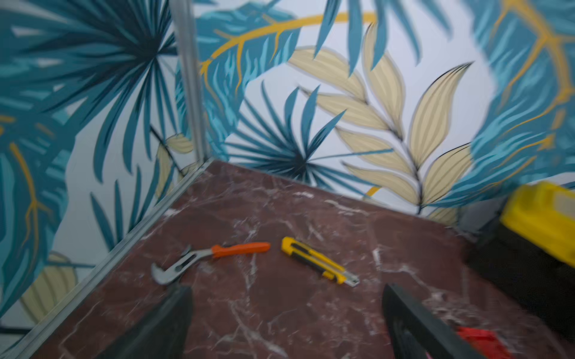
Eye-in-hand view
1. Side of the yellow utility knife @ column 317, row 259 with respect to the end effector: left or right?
right
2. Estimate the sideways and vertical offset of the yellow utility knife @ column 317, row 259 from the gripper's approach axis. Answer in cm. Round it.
6 right, 22 down
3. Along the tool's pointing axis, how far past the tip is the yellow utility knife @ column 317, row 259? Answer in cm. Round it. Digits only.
22
